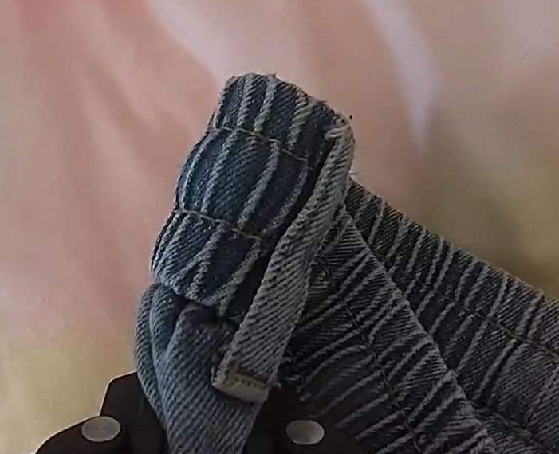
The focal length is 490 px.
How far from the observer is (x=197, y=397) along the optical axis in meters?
0.08

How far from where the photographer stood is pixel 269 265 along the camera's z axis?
90 mm

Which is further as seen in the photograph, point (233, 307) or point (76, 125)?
point (76, 125)

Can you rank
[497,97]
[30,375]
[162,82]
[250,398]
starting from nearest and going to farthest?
[250,398], [497,97], [30,375], [162,82]

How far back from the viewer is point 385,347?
0.350ft

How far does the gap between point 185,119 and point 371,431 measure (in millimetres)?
120

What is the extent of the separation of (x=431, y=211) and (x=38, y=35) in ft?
0.66

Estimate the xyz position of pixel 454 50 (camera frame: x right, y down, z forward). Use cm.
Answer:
(5.6, -5.4, 13.9)

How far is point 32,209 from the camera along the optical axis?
17.1cm

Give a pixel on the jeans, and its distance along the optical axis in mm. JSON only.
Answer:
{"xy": [250, 247], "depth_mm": 90}

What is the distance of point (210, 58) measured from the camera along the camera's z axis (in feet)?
0.56

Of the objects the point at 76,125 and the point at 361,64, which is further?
the point at 76,125

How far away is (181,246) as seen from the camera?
0.09m

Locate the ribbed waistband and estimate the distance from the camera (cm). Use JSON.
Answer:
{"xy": [505, 374], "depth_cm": 10.6}

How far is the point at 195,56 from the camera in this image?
0.569 ft

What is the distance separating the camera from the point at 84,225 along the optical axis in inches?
6.48

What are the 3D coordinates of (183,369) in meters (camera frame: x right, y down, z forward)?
(-0.016, 0.025, 0.083)

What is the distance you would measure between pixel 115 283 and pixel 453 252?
0.346 ft

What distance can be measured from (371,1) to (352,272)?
0.10 m
